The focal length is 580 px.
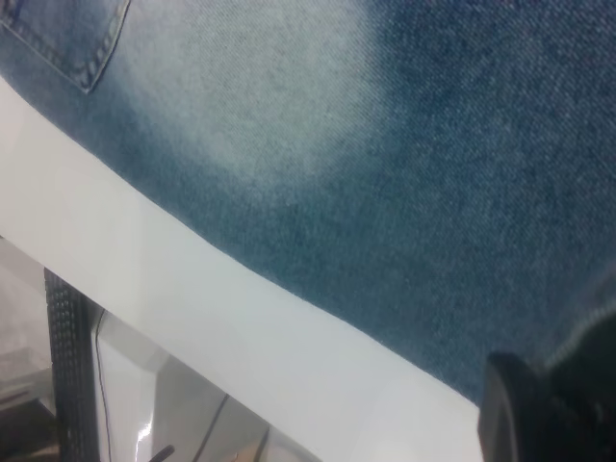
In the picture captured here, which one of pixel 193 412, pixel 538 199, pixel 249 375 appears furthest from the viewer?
pixel 193 412

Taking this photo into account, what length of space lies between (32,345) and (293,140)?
1169 millimetres

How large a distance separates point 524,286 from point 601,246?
0.075 feet

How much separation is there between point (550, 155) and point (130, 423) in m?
0.982

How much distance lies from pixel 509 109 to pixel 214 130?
0.113m

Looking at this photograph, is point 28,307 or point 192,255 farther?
point 28,307

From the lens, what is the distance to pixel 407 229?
18.3 centimetres

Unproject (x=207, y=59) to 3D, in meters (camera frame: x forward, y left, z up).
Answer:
(0.223, 0.036, 0.067)

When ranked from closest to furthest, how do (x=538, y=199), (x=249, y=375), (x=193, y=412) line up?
(x=538, y=199) → (x=249, y=375) → (x=193, y=412)

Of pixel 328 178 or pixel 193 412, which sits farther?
pixel 193 412

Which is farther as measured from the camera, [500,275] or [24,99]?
[24,99]

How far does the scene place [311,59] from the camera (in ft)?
0.633

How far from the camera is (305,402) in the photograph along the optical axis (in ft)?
0.757

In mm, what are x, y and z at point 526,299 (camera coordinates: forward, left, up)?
(164, -62, -18)

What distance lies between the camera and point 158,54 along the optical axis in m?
0.242

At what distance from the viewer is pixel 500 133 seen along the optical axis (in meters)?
0.162

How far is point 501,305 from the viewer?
0.169m

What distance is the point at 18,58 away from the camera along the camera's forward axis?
0.321m

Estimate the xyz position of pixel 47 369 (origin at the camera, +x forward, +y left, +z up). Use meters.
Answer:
(1.164, 0.503, -0.261)

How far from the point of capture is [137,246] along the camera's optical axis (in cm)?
29.2

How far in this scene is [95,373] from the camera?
1.041 metres

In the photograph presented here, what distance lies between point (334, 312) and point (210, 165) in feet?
0.254

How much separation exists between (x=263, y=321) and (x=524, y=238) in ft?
0.376
